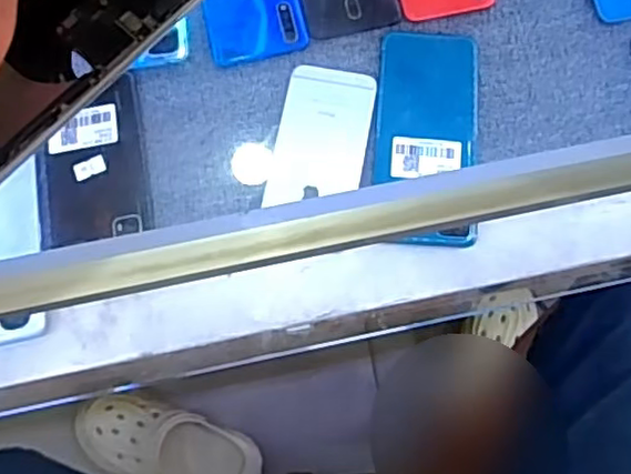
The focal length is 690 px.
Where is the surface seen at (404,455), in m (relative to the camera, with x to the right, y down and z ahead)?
(0.137, 0.322, 1.105)

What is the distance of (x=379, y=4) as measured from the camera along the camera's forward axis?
0.52 meters

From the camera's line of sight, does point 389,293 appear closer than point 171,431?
Yes

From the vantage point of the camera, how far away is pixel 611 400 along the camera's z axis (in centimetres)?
57.3

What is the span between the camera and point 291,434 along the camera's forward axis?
1.08m

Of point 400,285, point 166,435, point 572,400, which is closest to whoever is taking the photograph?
point 400,285

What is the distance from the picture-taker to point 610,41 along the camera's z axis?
50.9 centimetres

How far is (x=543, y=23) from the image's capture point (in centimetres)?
51.7

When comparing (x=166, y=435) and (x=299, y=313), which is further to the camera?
(x=166, y=435)

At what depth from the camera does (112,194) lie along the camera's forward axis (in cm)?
50.9

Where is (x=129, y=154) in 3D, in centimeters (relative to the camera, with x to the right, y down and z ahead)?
(-13.6, -6.2, 51.4)

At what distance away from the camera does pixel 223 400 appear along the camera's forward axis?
42.55 inches

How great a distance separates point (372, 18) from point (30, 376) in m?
0.35

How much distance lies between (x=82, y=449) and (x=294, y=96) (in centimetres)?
75.4

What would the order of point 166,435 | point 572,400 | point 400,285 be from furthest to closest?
point 166,435, point 572,400, point 400,285

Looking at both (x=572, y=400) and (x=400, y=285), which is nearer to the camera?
(x=400, y=285)

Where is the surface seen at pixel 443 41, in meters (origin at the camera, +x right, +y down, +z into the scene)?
(0.099, -0.152, 0.518)

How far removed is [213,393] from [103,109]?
25.70 inches

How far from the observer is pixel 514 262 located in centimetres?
49.2

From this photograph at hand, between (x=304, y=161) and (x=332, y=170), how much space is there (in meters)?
0.02

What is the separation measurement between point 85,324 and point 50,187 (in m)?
0.10

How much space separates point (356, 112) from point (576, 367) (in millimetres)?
287

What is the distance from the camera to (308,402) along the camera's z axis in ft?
3.55
